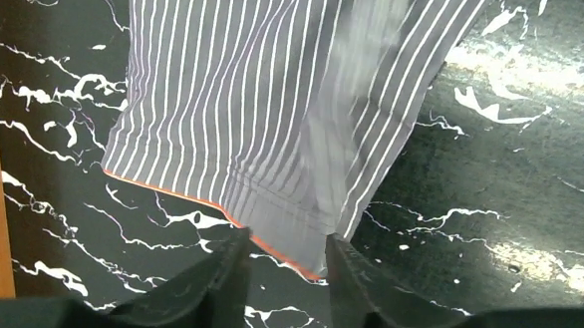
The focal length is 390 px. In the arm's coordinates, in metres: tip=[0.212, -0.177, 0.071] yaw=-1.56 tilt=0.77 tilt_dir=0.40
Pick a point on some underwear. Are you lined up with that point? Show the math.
Underwear: pixel (283, 70)
Where the gripper would land, going straight down: (329, 210)
Error right in the picture ~ -0.020 m
Error up in the picture ~ 0.070 m
Picture right, in the arm's axes = (cos(yaw), sin(yaw)) = (cos(-1.56), sin(-1.56)) = (0.011, -1.000)
Picture up, in the arm's axes = (-sin(yaw), cos(yaw)) = (1.000, 0.011)
Move = error right * picture right + error up * picture up = -0.020 * (0.011, -1.000) + 0.070 * (1.000, 0.011) = (0.070, 0.021) m
Goal = tip + move = (0.212, -0.177) + (0.070, 0.021) = (0.282, -0.156) m
Distance to move = sqrt(0.070**2 + 0.021**2) = 0.073 m
Lined up (within 0.02 m)? 0.073 >= 0.02, so no
